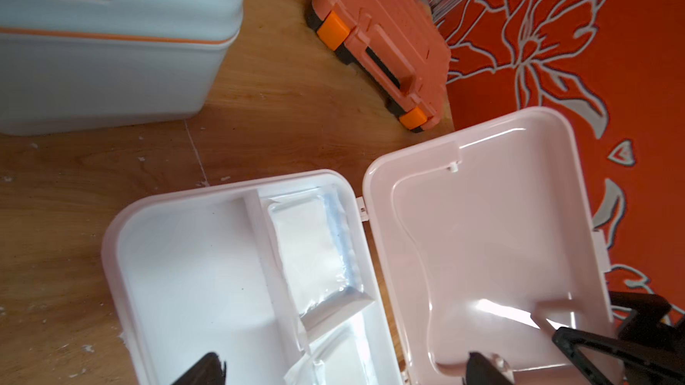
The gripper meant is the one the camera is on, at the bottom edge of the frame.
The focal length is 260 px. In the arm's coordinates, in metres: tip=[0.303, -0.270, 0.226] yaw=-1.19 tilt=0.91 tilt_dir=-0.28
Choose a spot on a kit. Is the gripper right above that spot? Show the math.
Kit: at (196, 275)
Spot straight below the gripper: (251, 326)
Error right in the picture ≈ -0.037 m
Error up in the picture ≈ 0.032 m
Picture right, in the arm's axes = (cos(yaw), sin(yaw)) = (cos(-1.19), sin(-1.19)) = (0.372, -0.928)
Picture up, in the arm's axes = (-sin(yaw), cos(yaw)) = (0.928, 0.372)
Move = error right × picture right + error up × picture up = -0.037 × (0.372, -0.928) + 0.032 × (0.928, 0.372) = (0.016, 0.046) m
Goal = tip + move = (0.303, -0.270) + (0.016, 0.046) = (0.319, -0.224) m
Distance to move = √(0.016² + 0.046²) = 0.049 m
Lined up (within 0.02 m)? 0.049 ≥ 0.02, so no
